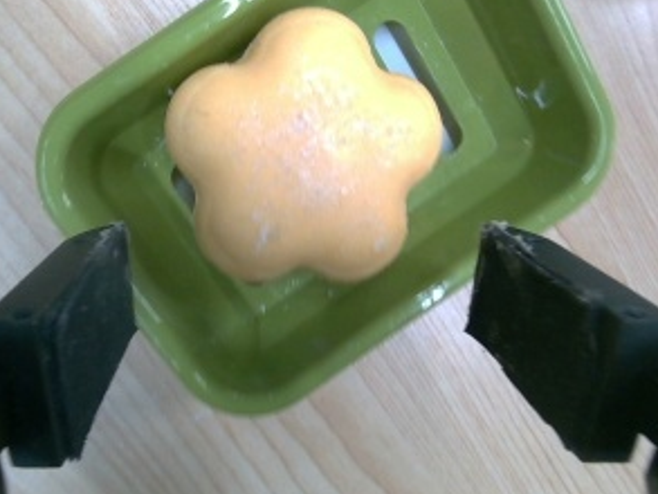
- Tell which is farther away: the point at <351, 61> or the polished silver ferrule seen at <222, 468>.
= No polished silver ferrule in view
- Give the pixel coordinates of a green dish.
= <519, 72>
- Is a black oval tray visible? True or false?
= False
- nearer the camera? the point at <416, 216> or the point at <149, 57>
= point at <149, 57>
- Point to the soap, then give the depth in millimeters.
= <306, 144>, 84 mm
